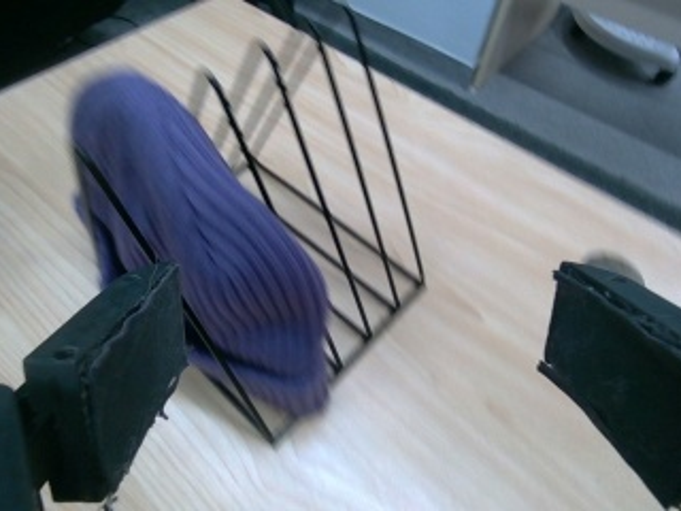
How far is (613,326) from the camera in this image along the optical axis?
0.08 m

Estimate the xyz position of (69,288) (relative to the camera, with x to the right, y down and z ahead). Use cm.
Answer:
(-19.8, 2.4, 33.1)

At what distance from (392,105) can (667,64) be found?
148.8 centimetres

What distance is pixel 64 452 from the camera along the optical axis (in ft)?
0.21

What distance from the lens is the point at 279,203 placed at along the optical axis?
1.276 ft

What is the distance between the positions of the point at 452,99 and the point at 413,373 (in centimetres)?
128.6

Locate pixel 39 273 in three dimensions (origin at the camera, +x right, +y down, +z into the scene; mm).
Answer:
(-224, 14, 336)

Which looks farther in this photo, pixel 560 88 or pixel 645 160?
pixel 560 88

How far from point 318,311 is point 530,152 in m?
1.25

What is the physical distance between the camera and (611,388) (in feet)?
0.26

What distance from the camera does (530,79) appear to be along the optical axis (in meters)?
1.51

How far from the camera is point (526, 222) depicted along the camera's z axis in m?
0.40

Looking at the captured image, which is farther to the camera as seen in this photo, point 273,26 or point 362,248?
point 273,26

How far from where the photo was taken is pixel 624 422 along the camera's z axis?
7.8 cm

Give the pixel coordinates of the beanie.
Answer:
[196, 256]

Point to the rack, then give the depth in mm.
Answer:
(345,201), 396 mm

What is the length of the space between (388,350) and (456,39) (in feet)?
4.39

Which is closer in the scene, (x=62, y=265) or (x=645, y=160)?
(x=62, y=265)

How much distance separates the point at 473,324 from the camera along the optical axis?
0.34 m
